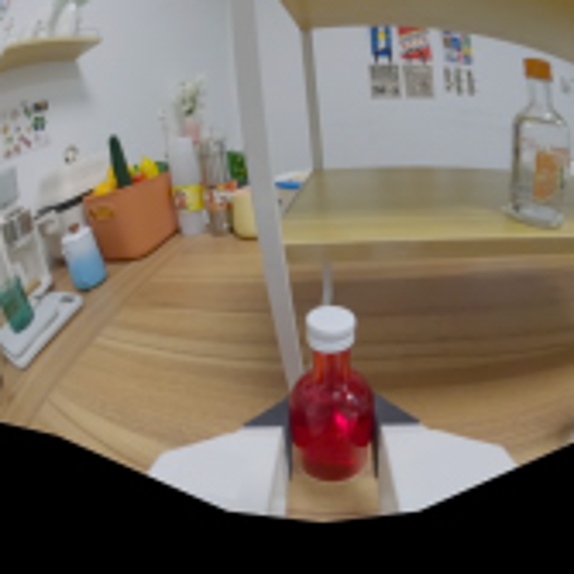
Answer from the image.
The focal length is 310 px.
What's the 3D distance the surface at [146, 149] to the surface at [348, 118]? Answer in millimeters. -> 1233 millimeters
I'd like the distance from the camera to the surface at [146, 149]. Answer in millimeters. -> 1029 millimeters
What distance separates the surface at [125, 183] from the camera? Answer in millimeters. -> 493 millimeters
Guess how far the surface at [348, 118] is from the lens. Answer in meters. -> 1.621 meters
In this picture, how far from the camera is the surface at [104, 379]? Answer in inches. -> 11.2 inches
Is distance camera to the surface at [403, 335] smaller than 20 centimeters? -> nope
